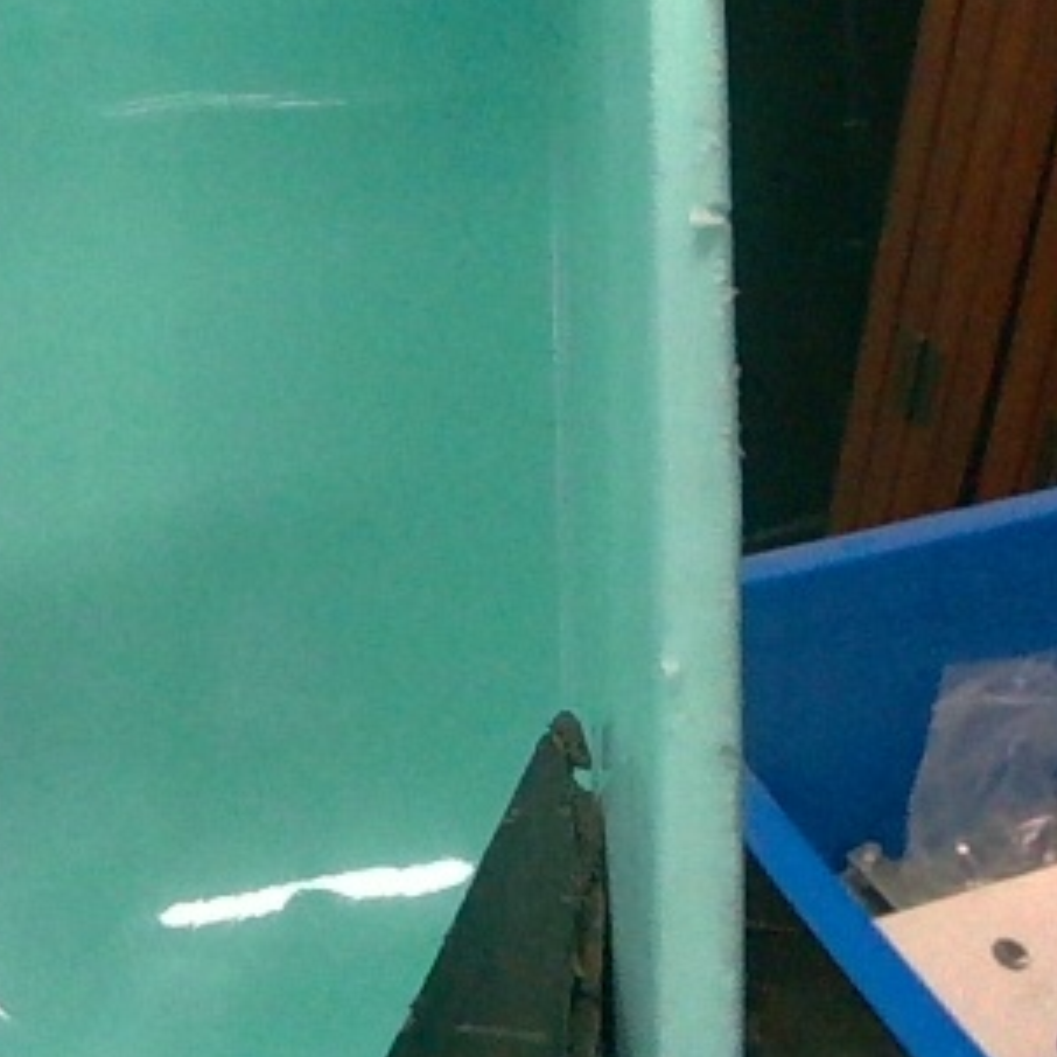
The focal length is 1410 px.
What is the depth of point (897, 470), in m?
1.012
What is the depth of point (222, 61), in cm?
18.0
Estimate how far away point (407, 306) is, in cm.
17.4
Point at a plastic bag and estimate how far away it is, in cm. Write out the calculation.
Position in the image: (1016, 792)
Edge pixels: (982, 664), (1021, 871)
Size in pixels = sqrt((1021 - 982)^2 + (871 - 664)^2) = 211 px
Real size: about 8.8 cm
Distance = focal length * real size / size in pixels = 1410 * 8.8 / 211 = 58.8 cm
